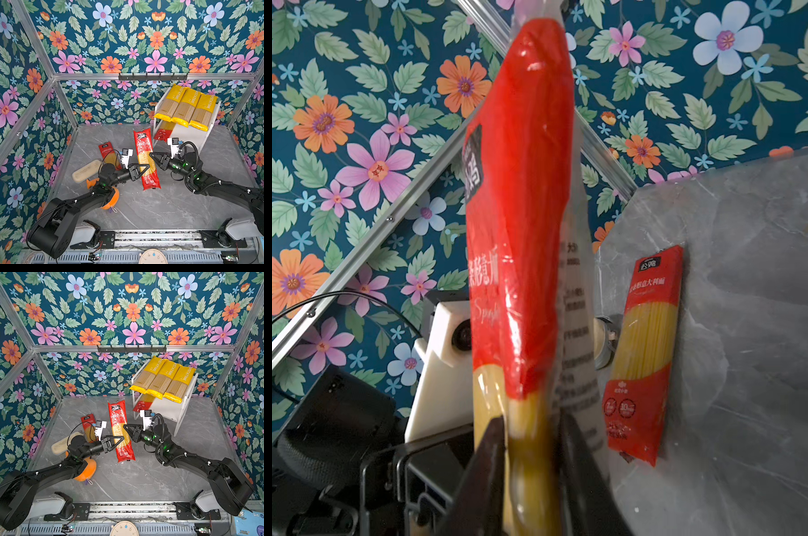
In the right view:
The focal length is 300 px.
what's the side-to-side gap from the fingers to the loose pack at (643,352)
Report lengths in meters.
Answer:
right by 0.150
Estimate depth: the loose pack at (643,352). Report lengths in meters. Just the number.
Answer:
0.383
